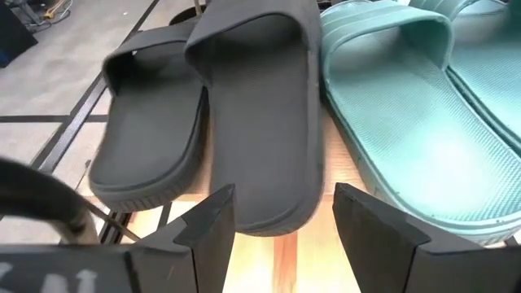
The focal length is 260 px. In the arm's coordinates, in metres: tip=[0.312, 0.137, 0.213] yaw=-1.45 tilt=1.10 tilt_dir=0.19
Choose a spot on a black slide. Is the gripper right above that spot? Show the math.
Black slide: pixel (145, 163)
Spot straight below the gripper: (293, 239)
Gap right in the picture: about -0.099 m
Gap up in the picture: about 0.057 m
Picture right, in the arm's axes = (cos(yaw), sin(yaw)) = (cos(-1.45), sin(-1.45)) = (0.121, -0.993)
Picture up, in the arm's axes = (-sin(yaw), cos(yaw)) = (0.993, 0.121)
Move = gap right * picture right + gap up * picture up = -0.099 * (0.121, -0.993) + 0.057 * (0.993, 0.121) = (0.045, 0.105) m
New position = tip + move = (0.312, 0.137) + (0.045, 0.105) = (0.357, 0.242) m
Distance to move = sqrt(0.045^2 + 0.105^2) = 0.114 m
Lined up (within 0.02 m)? 0.114 >= 0.02, so no
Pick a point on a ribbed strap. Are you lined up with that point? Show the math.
Ribbed strap: pixel (174, 33)
Spot straight below the gripper: (293, 239)
Gap right in the picture: about -0.092 m
Gap up in the picture: about 0.185 m
Picture right, in the arm's axes = (cos(yaw), sin(yaw)) = (cos(-1.45), sin(-1.45)) = (0.121, -0.993)
Picture up, in the arm's axes = (-sin(yaw), cos(yaw)) = (0.993, 0.121)
Move = gap right * picture right + gap up * picture up = -0.092 * (0.121, -0.993) + 0.185 * (0.993, 0.121) = (0.173, 0.114) m
New position = tip + move = (0.312, 0.137) + (0.173, 0.114) = (0.485, 0.251) m
Distance to move = sqrt(0.173^2 + 0.114^2) = 0.207 m
Lined up (within 0.02 m)? 0.207 >= 0.02, so no
